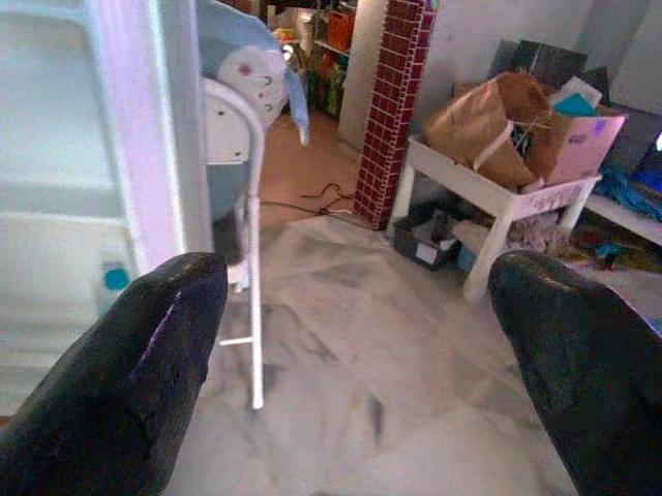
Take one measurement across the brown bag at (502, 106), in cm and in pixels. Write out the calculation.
Actual span ≈ 29.4 cm
Opposite edges: (470, 167), (520, 73)
Apparent span = √((520 − 470)² + (167 − 73)²) = 106 px
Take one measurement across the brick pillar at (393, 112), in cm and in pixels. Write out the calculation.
Actual span ≈ 15.7 cm
Opposite edges: (370, 109), (412, 116)
Apparent span = √((412 − 370)² + (116 − 109)²) = 43 px
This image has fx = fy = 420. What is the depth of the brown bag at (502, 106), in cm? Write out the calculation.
Distance from the camera = focal length × actual span / apparent span = 420 × 29.4 / 106 = 116.5 cm
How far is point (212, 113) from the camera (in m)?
0.63
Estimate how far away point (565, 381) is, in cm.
7.4
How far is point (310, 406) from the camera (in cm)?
97.8
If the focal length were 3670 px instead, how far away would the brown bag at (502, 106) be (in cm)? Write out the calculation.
Distance from the camera = focal length × actual span / apparent span = 3670 × 29.4 / 106 = 1017.9 cm
